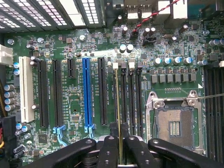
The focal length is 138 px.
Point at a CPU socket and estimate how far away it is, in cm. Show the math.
Pixel: (173, 126)
Edge pixels: (155, 129), (192, 128)
Apparent size = √((192 − 155)² + (129 − 128)²) = 37 px
Physical size ≈ 5.1 cm
Distance = focal length × physical size / apparent size = 138 × 5.1 / 37 = 19.0 cm
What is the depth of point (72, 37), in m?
0.191
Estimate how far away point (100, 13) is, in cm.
15.4
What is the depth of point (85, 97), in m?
0.182
